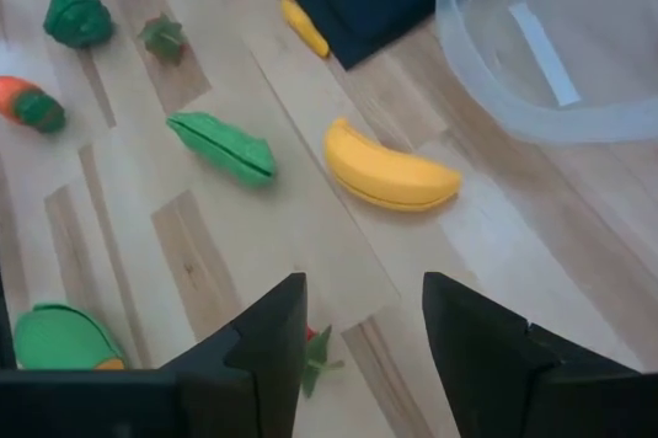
| object width the yellow banana seen at (394, 179) | 3.4 centimeters. |
| length estimate for the yellow banana seen at (394, 179) | 8.4 centimeters. |
| the green pea pod seen at (237, 154) grasp width | 3.0 centimeters. |
